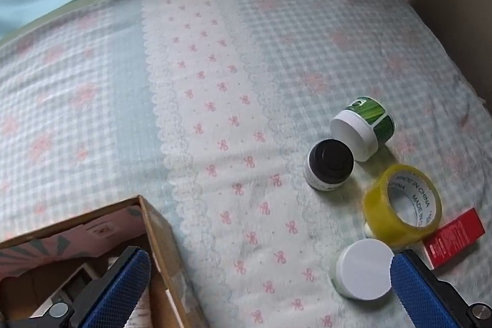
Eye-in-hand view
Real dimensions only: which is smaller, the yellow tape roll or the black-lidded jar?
the black-lidded jar
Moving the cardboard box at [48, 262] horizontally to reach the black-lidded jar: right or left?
right
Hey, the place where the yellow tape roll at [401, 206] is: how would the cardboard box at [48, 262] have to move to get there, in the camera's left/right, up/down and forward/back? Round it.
46 centimeters to the right, then 7 centimeters up, then 8 centimeters forward
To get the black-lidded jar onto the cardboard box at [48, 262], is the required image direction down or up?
down
